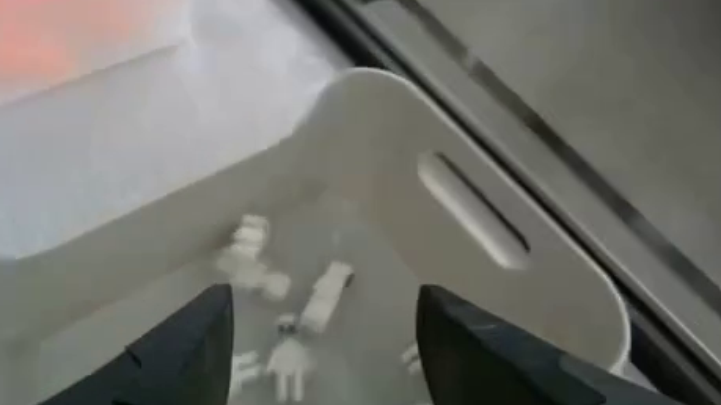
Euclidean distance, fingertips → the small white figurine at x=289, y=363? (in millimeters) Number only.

114

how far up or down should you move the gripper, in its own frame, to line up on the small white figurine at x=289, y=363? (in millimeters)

down: 74

